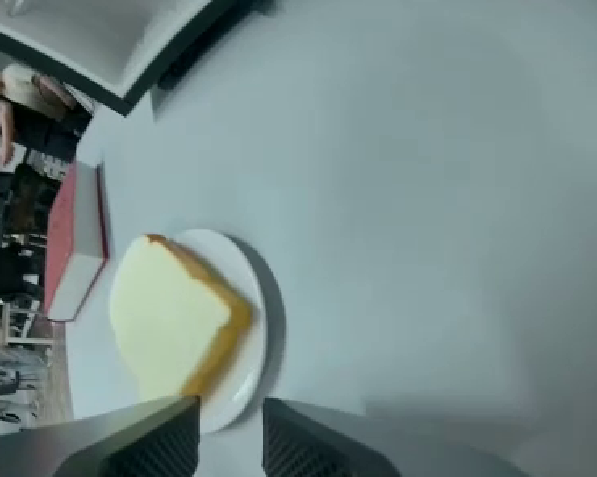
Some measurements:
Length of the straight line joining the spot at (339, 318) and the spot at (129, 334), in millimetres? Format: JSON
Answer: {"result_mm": 156}
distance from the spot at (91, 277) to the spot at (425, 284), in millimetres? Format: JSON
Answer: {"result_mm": 378}
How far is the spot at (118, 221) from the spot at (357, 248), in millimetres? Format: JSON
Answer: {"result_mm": 306}
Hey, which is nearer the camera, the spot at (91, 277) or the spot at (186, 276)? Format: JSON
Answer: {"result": "spot at (186, 276)"}
